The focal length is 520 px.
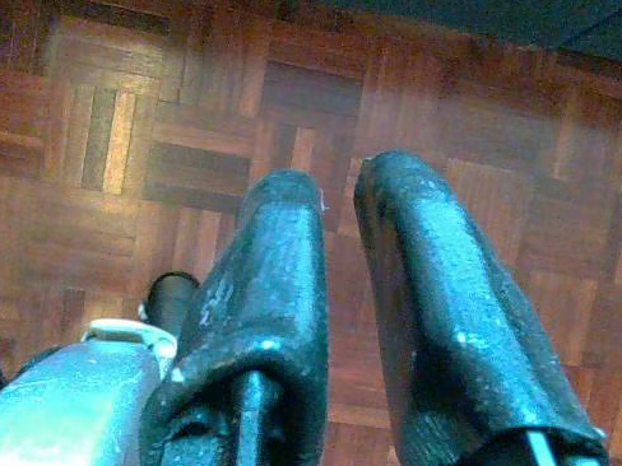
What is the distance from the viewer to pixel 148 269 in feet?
2.205

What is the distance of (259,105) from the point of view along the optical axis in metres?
0.678

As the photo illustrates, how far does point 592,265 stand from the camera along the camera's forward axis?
745mm

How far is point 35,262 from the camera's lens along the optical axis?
25.97 inches

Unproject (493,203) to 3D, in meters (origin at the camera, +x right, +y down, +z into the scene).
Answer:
(0.262, -0.042, 0.725)

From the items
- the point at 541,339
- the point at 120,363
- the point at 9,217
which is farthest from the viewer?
the point at 9,217

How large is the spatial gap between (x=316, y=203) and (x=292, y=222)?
1.2 centimetres

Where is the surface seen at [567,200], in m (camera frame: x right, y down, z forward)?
(0.377, -0.047, 0.736)

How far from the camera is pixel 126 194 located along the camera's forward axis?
668 mm

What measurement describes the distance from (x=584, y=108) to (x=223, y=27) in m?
0.516

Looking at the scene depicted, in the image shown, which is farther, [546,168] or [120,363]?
[546,168]

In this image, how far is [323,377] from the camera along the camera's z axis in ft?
0.205

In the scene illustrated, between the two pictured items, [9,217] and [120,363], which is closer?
[120,363]

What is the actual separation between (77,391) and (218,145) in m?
0.514

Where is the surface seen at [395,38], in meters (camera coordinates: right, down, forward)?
(0.114, -0.260, 0.693)

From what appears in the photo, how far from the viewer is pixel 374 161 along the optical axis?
91mm

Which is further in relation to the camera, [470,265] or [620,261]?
[620,261]

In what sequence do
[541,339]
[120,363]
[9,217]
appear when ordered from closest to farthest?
[541,339] → [120,363] → [9,217]

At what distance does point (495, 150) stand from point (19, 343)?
2.244ft

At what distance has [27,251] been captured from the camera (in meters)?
0.659

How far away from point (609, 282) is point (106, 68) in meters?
0.765

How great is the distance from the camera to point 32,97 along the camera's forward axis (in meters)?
0.655

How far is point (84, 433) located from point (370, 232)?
0.135m
